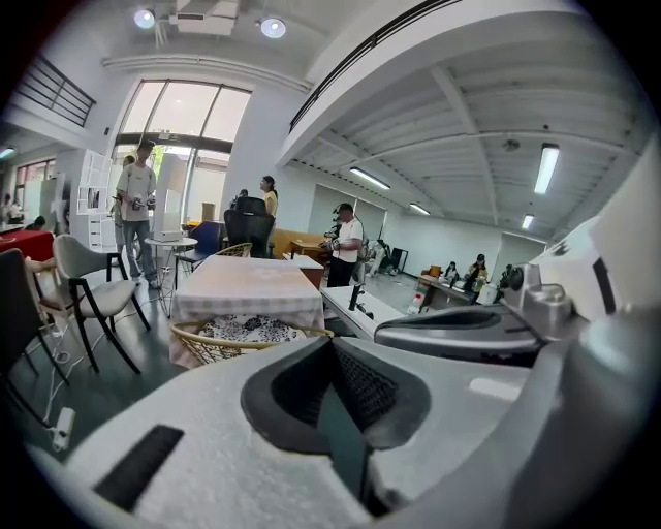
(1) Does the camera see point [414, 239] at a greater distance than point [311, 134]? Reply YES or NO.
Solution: YES
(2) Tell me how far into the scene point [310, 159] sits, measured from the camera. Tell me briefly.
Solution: 3.53 metres from the camera.
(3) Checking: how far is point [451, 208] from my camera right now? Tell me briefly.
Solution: Roughly 4.19 metres.
